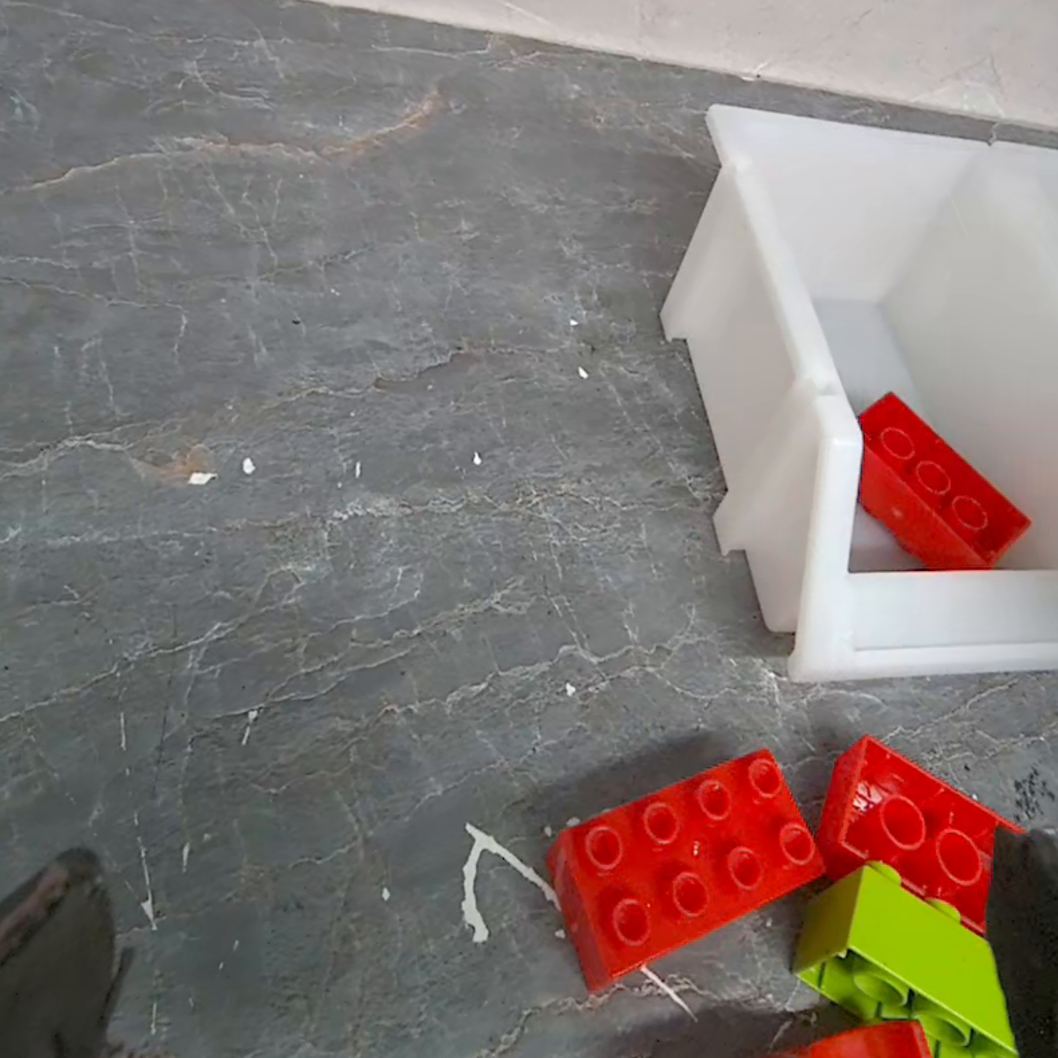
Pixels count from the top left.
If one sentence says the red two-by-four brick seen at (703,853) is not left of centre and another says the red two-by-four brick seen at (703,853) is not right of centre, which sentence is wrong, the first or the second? The second
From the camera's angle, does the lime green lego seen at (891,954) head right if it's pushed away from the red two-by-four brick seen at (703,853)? Yes
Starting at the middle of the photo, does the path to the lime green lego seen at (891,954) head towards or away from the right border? Towards
